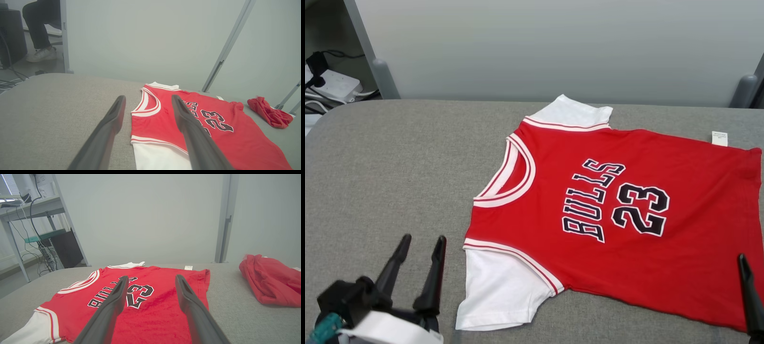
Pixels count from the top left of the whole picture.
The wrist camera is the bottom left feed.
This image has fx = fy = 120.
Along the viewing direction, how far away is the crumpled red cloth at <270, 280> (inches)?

9.3 in

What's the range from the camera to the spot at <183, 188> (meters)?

0.584 m

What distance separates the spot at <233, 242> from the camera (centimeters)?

64.4 cm

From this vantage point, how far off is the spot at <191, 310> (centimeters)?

7.3 cm

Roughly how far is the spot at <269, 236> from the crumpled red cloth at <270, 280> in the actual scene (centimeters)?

54.7 cm

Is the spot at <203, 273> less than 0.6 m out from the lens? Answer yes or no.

yes

